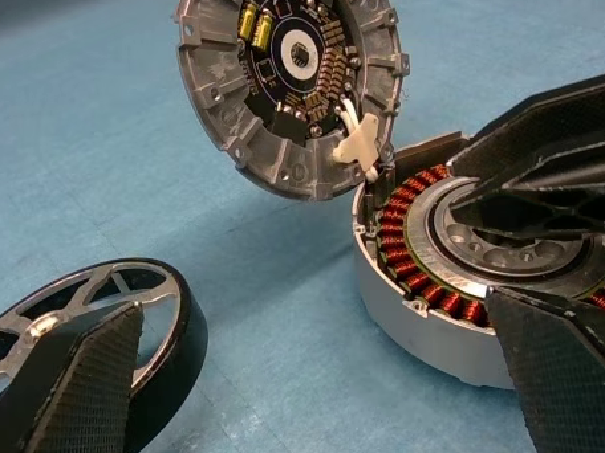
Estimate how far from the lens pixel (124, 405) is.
The depth is 9.1cm.

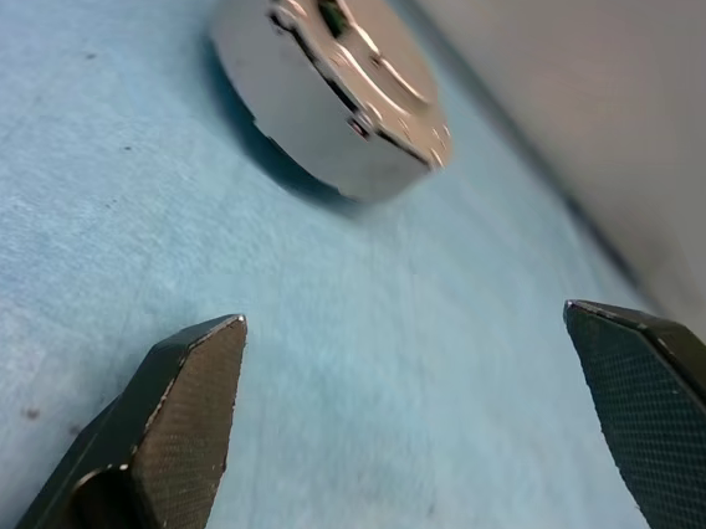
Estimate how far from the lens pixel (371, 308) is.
The depth is 16.0cm.

